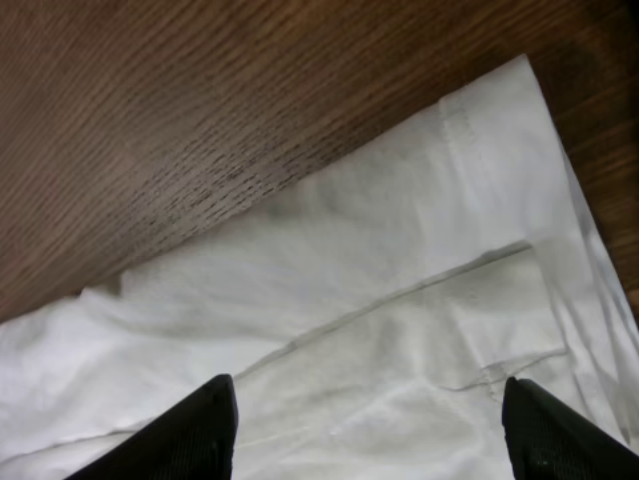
Query: Please report the distance between the fingertips and the white fabric at 412,282. A rough figure will do.
Result: Approximately 5 cm.
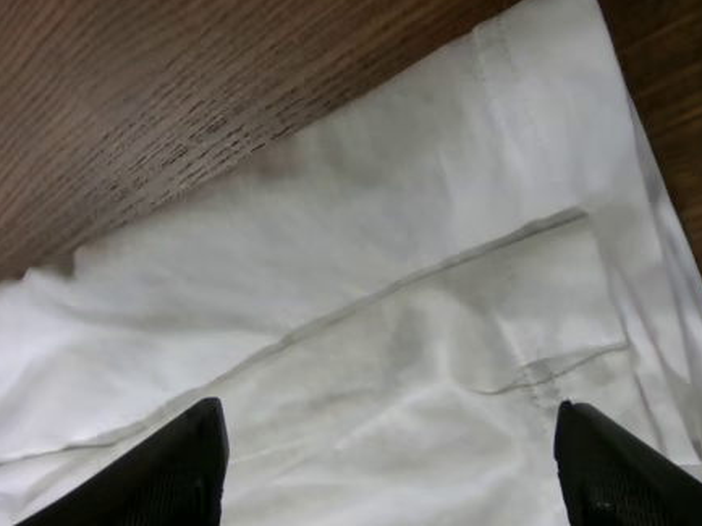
Query: Please report the distance between the fingertips and the white fabric at 427,275. A rough figure will do.
Result: Approximately 5 cm.
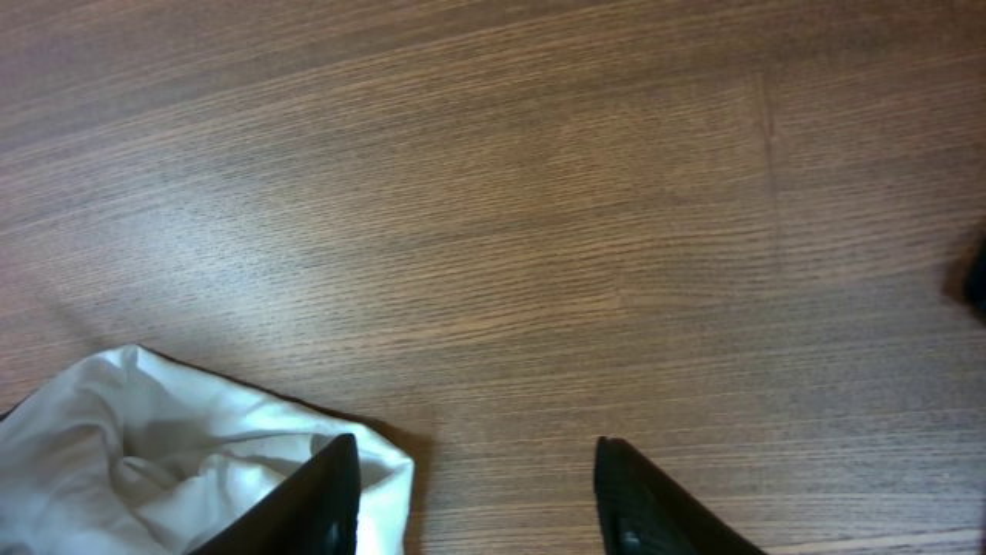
Query: Please report the distance between the fingertips and the white fabric at 148,446. A rough figure will do.
Result: Approximately 27 cm.
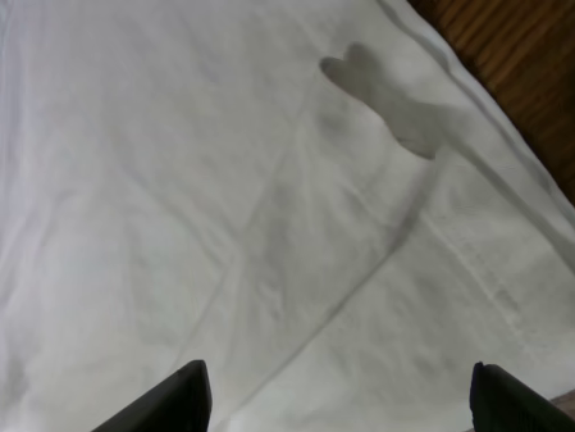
Query: Please report the distance between the fingertips and the white fabric at 274,209. A rough figure will do.
Result: Approximately 10 cm.
